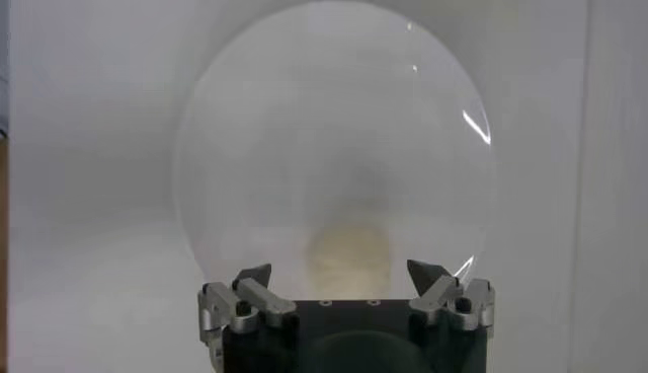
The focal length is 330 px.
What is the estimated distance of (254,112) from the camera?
0.285m

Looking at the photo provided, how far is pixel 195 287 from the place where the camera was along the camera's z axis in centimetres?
28.6

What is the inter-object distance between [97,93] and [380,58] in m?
0.243

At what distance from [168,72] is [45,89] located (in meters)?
0.088

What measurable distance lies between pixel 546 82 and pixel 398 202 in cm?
24.4

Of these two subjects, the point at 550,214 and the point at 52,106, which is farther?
the point at 550,214

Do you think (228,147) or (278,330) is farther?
(228,147)

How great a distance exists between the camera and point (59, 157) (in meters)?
0.252

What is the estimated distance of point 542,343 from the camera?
1.366 feet

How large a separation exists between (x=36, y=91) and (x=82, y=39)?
52 mm

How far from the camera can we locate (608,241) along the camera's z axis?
439mm

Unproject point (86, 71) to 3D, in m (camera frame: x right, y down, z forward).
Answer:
(-0.186, -0.094, 0.255)

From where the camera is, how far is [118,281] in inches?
10.55

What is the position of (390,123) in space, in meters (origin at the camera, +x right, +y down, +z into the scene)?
(0.063, -0.069, 0.332)

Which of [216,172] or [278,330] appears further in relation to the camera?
[216,172]

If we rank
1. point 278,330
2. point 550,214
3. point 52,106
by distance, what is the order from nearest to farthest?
point 278,330, point 52,106, point 550,214

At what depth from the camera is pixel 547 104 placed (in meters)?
0.398

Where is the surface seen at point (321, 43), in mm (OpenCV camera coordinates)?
(-5, -133, 295)

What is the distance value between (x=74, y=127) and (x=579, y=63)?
54.4cm

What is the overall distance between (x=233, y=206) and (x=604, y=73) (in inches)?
19.00

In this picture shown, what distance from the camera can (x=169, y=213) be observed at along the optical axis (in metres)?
0.277

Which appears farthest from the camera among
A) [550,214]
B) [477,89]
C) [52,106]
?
[550,214]

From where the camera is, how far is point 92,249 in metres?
0.261
